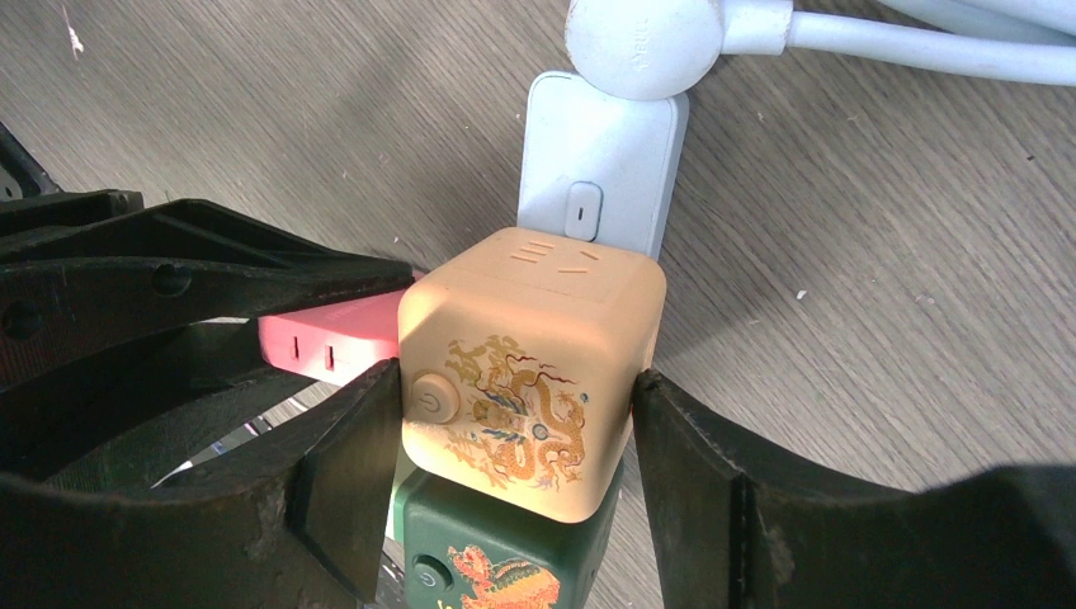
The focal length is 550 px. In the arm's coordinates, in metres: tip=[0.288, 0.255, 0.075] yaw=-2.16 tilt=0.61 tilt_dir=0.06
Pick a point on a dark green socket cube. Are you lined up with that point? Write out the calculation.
Dark green socket cube: at (495, 557)
Spot straight below the gripper: (520, 377)
Gap right in the picture ≈ 0.000 m
Gap up in the picture ≈ -0.050 m
Picture right, in the arm's axes = (cos(yaw), sin(yaw)) = (cos(-2.16), sin(-2.16)) = (-0.556, -0.831)
Picture up, in the arm's axes = (-sin(yaw), cos(yaw)) = (0.831, -0.556)
Move = gap right * picture right + gap up * picture up = 0.000 * (-0.556, -0.831) + (-0.050) * (0.831, -0.556) = (-0.042, 0.028) m
Target = tip + move = (0.288, 0.255) + (-0.042, 0.028) = (0.246, 0.283) m
Length of the move = sqrt((-0.042)^2 + 0.028^2) = 0.050 m
Lined up (within 0.02 m)? 0.050 >= 0.02, so no
